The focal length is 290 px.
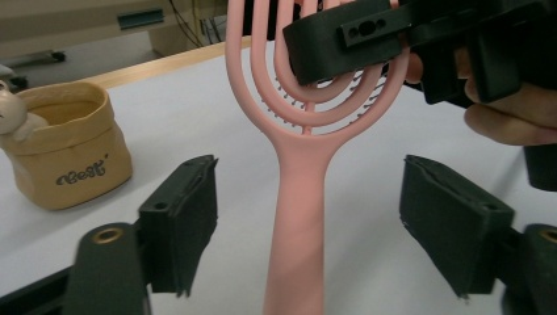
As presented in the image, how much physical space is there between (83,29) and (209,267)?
1422 mm

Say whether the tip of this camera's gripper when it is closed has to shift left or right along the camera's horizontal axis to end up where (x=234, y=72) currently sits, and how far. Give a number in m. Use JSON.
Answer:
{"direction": "left", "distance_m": 0.027}

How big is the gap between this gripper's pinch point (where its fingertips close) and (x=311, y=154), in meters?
0.015

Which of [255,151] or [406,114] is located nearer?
[255,151]

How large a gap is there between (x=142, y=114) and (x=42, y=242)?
17.5 centimetres

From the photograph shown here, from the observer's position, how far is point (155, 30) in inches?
70.61

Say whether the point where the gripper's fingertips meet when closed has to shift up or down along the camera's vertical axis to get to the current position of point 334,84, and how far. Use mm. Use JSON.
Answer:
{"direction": "up", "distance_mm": 37}

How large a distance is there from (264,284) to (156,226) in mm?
146

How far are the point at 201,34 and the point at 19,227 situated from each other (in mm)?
1533

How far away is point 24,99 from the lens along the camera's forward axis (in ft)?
0.735

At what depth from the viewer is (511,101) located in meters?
0.139

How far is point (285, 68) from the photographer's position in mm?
114

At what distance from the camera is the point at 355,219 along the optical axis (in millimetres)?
244

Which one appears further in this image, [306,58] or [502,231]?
[306,58]

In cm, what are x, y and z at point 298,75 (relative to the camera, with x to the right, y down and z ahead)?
(0.8, -3.2, 11.1)

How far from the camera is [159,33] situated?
5.766 ft

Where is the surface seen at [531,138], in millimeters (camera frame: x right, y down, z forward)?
(126, -10, 141)

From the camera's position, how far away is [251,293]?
0.193m

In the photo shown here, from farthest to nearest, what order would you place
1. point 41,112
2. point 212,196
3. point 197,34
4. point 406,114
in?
point 197,34 → point 406,114 → point 41,112 → point 212,196

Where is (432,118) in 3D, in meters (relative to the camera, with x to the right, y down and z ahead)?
(0.201, -0.051, 0.371)

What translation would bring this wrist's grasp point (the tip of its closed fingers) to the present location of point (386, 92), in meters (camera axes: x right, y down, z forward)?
(0.036, -0.035, 0.008)

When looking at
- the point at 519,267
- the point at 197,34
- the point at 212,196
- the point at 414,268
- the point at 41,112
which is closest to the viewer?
the point at 519,267

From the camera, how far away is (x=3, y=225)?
22.1 centimetres

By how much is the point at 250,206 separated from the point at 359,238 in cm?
9.5

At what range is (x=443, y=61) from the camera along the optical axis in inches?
5.77

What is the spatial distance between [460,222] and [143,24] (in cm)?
158.2
